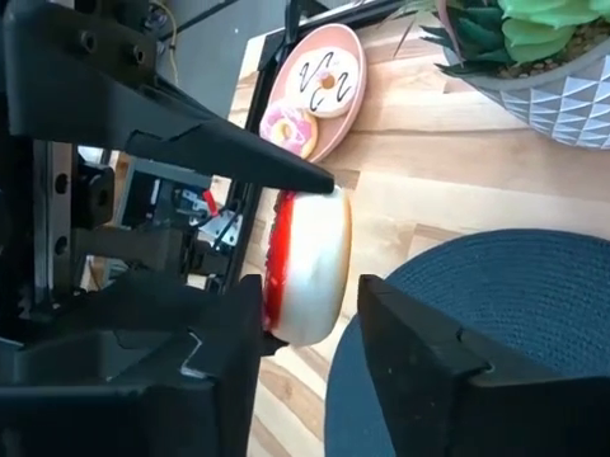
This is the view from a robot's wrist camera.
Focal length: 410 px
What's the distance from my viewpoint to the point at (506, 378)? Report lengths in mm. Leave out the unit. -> 59
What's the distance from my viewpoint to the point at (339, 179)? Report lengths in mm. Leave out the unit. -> 520
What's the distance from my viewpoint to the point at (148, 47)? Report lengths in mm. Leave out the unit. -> 126
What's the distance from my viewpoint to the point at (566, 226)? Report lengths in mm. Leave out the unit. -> 317
